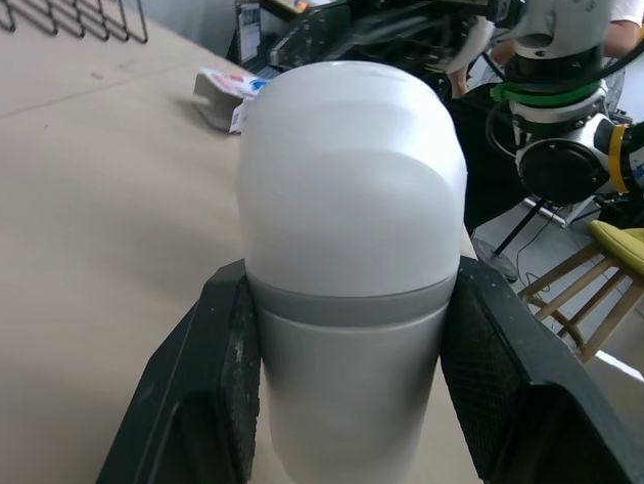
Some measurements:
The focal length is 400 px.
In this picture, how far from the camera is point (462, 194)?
Its depth is about 74 millimetres.
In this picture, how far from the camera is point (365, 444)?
Its depth is about 82 millimetres.
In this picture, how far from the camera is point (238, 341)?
Its depth is about 67 millimetres.
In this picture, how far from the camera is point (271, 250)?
Its depth is about 69 millimetres.
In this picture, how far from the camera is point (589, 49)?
Its depth is about 262 millimetres.
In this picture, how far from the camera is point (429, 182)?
Its depth is about 67 millimetres.
